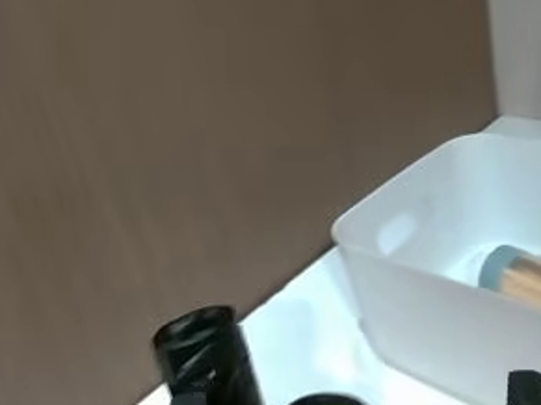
[request] Work out how far point (138, 194) is from the camera's viewpoint. Measure in cm. Roughly is fine.
[reply] 57
[request] Work out how far point (302, 372) is from the camera's viewpoint. Measure in cm. Roughly is fine.
[reply] 60
[request] Work out how far point (36, 379) is from the camera's viewpoint. Measure in cm. Roughly is fine.
[reply] 54
